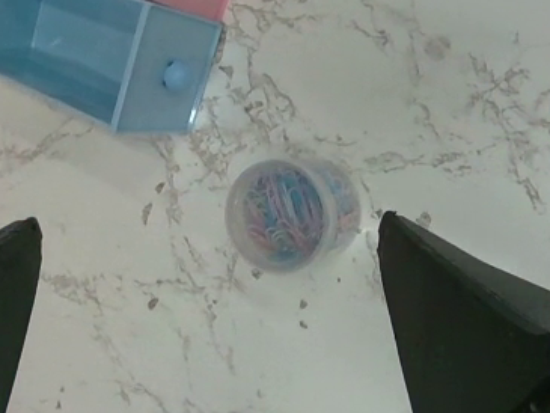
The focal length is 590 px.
the spot at [244, 89] camera range ... 367 mm
Euclidean the spot at [244, 89]–the spot at [514, 183] ... 162 mm
the spot at [121, 377] observed depth ... 421 mm
distance from camera to the spot at [386, 386] ... 342 mm
the spot at [514, 183]/the spot at [86, 333] closer to camera ... the spot at [514, 183]
the spot at [208, 219] camera range ... 383 mm
3D distance between the spot at [386, 386] and the spot at [86, 333] ... 219 mm
